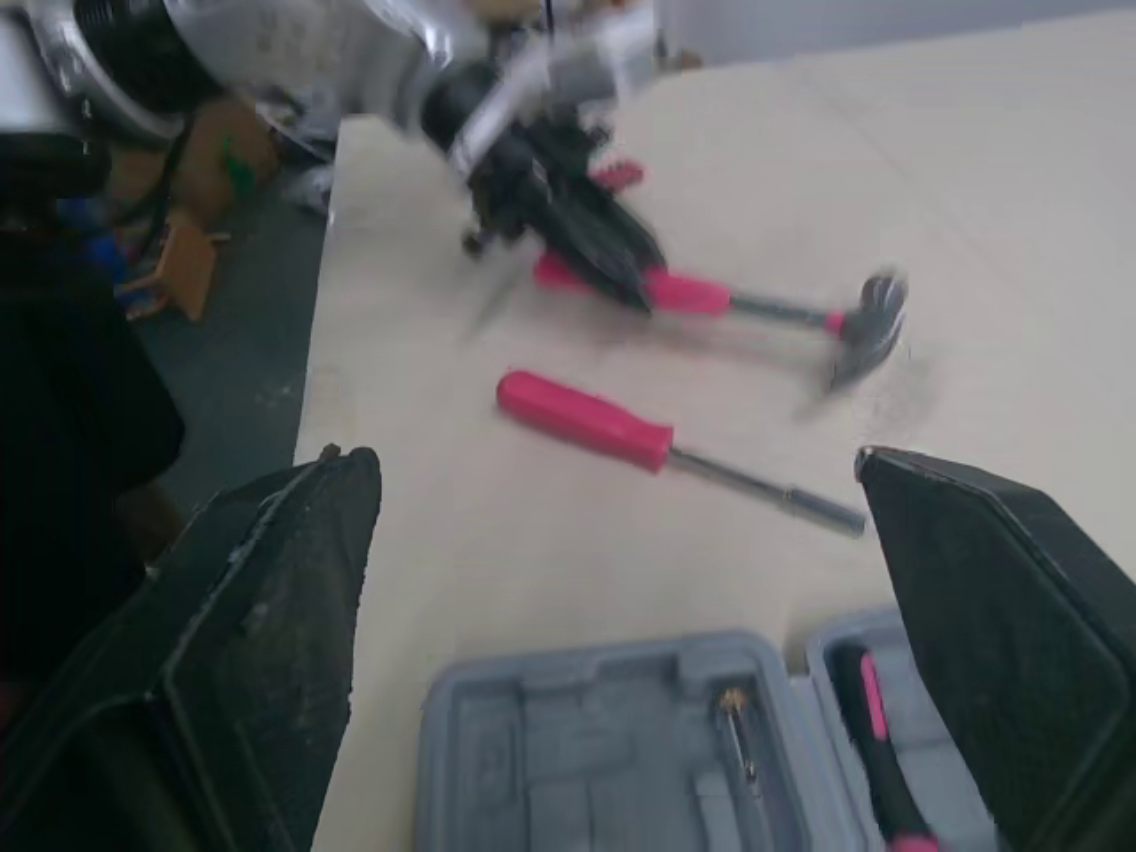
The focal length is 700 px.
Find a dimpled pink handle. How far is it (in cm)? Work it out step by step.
Position in the image: (590, 421)
Opposite edges: (497, 387), (668, 450)
Size in pixels = √((668 - 497)² + (450 - 387)²) = 182 px
Actual size ≈ 8.5 cm
Depth = focal length · actual size / size in pixels = 700 · 8.5 / 182 = 32.7 cm
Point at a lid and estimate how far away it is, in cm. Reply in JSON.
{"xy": [1019, 611], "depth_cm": 6.6}
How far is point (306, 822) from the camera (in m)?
0.068
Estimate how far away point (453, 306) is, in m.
0.399
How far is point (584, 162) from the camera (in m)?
0.321
